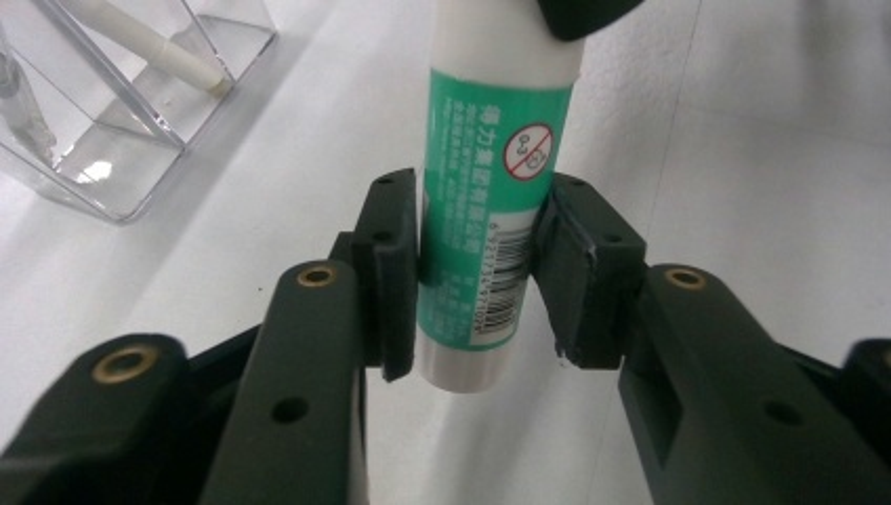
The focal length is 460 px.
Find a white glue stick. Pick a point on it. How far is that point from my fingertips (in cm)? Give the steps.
Where the fingertips would meet: at (465, 232), depth ≈ 10.8 cm
White glue stick: at (488, 211), depth ≈ 8.5 cm
Ahead = object depth - fingertip depth = 8.5 - 10.8 = -2.3 cm
Right of the fingertips ≈ 0.3 cm
Down from the fingertips ≈ -0.3 cm
Straight-line distance = √(ahead² + right² + down²) = √((-2.3)² + 0.3² + (-0.3)²) = 2.3 cm
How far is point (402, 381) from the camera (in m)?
0.15
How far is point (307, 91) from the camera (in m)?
0.22
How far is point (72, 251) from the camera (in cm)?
18.7
